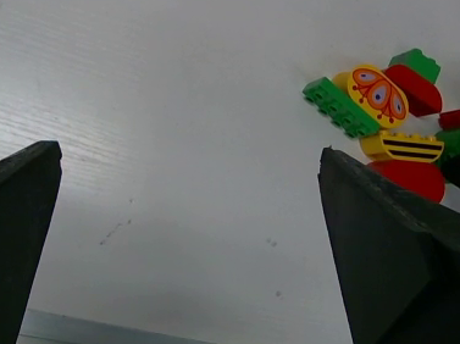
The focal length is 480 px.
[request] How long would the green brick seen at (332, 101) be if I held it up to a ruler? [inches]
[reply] about 2.5 in
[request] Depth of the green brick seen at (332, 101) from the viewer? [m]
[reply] about 0.391 m
